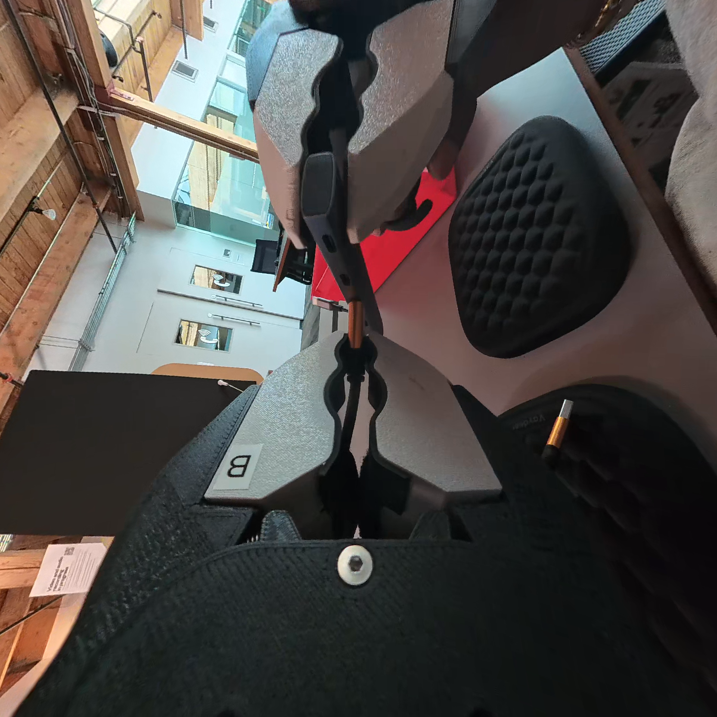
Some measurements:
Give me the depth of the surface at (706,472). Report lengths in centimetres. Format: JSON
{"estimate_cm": 12.6}
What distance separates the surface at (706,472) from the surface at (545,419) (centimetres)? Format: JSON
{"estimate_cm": 6.5}
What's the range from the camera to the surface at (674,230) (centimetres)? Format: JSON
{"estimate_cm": 16.0}
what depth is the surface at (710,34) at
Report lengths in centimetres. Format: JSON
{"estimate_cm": 10.2}
